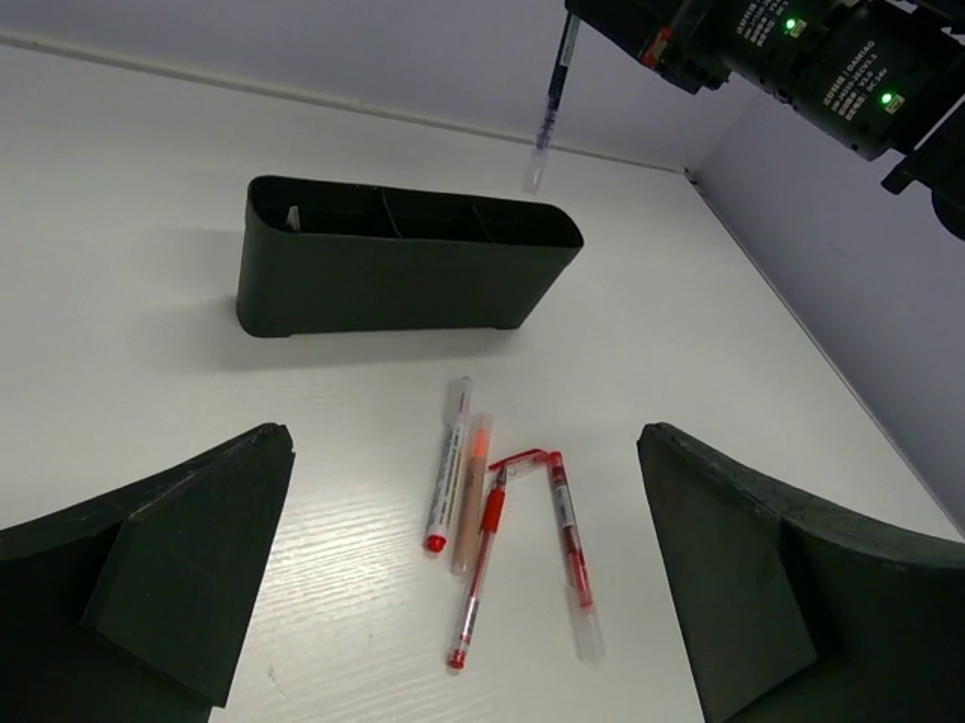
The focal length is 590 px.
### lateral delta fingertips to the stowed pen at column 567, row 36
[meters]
right 0.058 meters

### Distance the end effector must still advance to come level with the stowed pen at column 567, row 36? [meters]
0.313 meters

